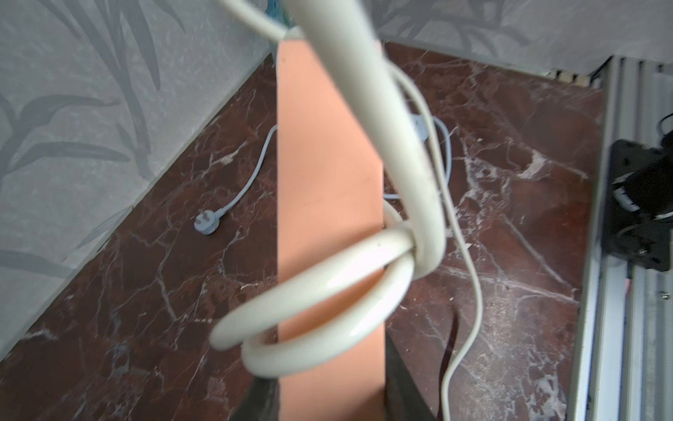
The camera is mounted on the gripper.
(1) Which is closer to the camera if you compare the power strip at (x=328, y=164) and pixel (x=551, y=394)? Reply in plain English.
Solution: Of pixel (x=551, y=394) and the power strip at (x=328, y=164), the one nearer the lens is the power strip at (x=328, y=164).
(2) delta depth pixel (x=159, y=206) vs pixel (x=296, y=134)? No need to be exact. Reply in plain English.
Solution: Depth-wise, pixel (x=159, y=206) exceeds pixel (x=296, y=134) by 376 mm.
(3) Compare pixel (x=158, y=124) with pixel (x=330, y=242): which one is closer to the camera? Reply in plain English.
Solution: In the depth comparison of pixel (x=158, y=124) and pixel (x=330, y=242), the closer one is pixel (x=330, y=242).
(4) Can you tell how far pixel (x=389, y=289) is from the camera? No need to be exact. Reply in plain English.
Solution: Pixel (x=389, y=289) lies at roughly 63 mm from the camera.
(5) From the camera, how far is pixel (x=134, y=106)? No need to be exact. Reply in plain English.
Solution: In camera coordinates, pixel (x=134, y=106) has a depth of 425 mm.
